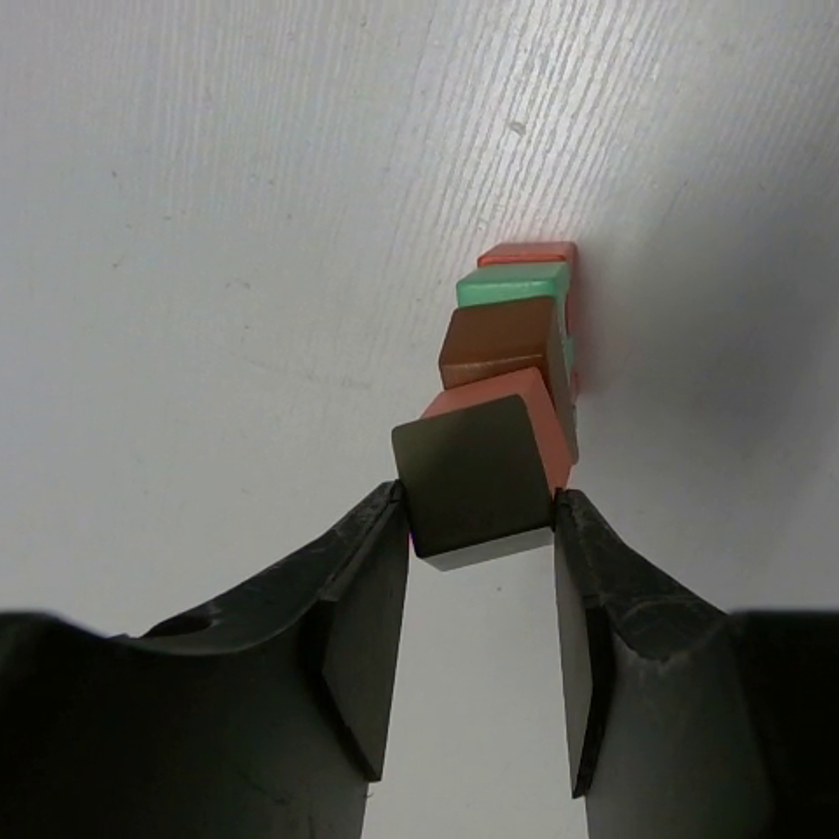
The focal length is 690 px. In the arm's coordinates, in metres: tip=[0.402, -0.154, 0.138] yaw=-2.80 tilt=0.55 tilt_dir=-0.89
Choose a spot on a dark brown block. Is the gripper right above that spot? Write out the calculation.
Dark brown block: at (472, 467)
Where the gripper would land: (483, 503)
Offset right in the picture ≈ 0.000 m
Offset up in the picture ≈ 0.011 m
Picture right, in the arm's axes = (cos(yaw), sin(yaw)) = (cos(-2.80), sin(-2.80)) = (-0.942, -0.335)
Picture up, in the arm's axes = (-sin(yaw), cos(yaw)) = (0.335, -0.942)
Move = offset right × picture right + offset up × picture up = 0.000 × (-0.942, -0.335) + 0.011 × (0.335, -0.942) = (0.004, -0.010) m
New position = tip + move = (0.402, -0.154) + (0.004, -0.010) = (0.406, -0.164) m
Distance to move = √(0.004² + (-0.010)²) = 0.011 m
Lined up (within 0.02 m)? 0.011 < 0.02, so yes
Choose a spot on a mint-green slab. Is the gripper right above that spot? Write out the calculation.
Mint-green slab: at (511, 285)
Where the gripper would land: (483, 503)
Offset right in the picture ≈ -0.008 m, ignoring height (the point only appears right of the landing spot because of the viewpoint)
Offset up in the picture ≈ 0.036 m
Picture right, in the arm's axes = (cos(yaw), sin(yaw)) = (cos(-2.80), sin(-2.80)) = (-0.942, -0.335)
Picture up, in the arm's axes = (-sin(yaw), cos(yaw)) = (0.335, -0.942)
Move = offset right × picture right + offset up × picture up = -0.008 × (-0.942, -0.335) + 0.036 × (0.335, -0.942) = (0.020, -0.031) m
New position = tip + move = (0.402, -0.154) + (0.020, -0.031) = (0.422, -0.185) m
Distance to move = √(0.020² + (-0.031)²) = 0.037 m
Lined up (within 0.02 m)? 0.037 ≥ 0.02, so no
